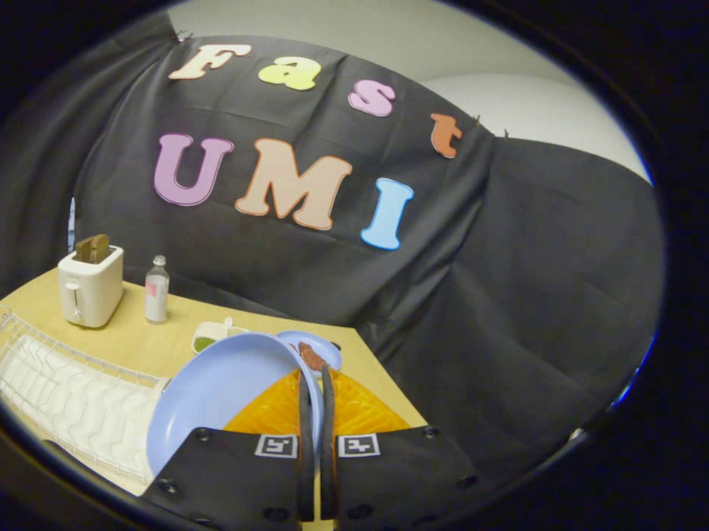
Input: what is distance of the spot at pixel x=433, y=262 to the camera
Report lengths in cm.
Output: 109.1 cm.
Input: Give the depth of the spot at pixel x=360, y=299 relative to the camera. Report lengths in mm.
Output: 988 mm.
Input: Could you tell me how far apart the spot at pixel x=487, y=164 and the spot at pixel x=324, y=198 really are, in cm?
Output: 97.7 cm.
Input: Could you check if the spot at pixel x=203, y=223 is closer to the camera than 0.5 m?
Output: No.
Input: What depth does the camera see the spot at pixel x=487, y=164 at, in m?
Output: 1.107 m.
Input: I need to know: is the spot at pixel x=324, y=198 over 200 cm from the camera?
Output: No.
